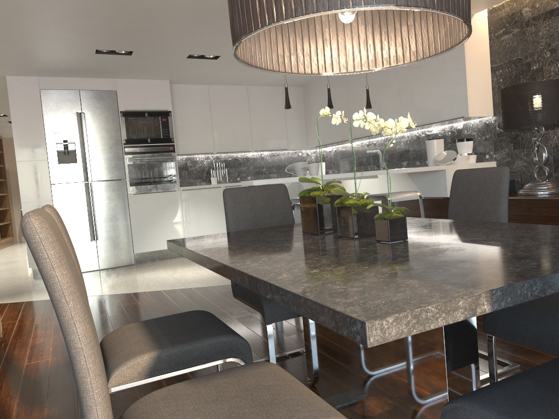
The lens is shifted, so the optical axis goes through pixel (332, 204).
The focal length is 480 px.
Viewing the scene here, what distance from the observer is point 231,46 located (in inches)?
208

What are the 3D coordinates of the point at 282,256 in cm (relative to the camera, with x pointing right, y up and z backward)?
(-15, -15, -141)

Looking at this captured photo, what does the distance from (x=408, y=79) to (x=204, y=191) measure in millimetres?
3314

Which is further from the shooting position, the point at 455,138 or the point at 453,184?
the point at 455,138

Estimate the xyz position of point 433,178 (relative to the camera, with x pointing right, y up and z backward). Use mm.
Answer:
(1025, 265, -4878)

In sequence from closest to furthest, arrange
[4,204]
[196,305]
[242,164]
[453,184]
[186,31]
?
[453,184] → [196,305] → [186,31] → [242,164] → [4,204]

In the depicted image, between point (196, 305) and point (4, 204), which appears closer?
point (196, 305)

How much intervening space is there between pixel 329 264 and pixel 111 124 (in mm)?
6032

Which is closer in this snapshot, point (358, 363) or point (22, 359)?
point (358, 363)

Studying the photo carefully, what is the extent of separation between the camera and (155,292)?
463 cm

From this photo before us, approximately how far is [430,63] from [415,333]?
4908mm

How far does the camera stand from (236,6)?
4.77 ft

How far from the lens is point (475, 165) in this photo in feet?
16.1

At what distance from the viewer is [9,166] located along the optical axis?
11.4m

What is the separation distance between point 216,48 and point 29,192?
2.98 metres

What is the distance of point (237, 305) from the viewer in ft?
12.8

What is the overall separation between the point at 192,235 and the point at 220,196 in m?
0.70

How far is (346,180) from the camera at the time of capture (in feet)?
20.9

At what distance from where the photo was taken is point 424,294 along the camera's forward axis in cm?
85

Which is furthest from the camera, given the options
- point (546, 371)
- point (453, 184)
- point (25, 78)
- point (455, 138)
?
point (25, 78)

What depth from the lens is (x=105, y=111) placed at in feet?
20.7

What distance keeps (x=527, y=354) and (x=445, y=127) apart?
3.60 meters

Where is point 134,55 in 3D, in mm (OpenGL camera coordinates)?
(-2202, 1666, -5353)
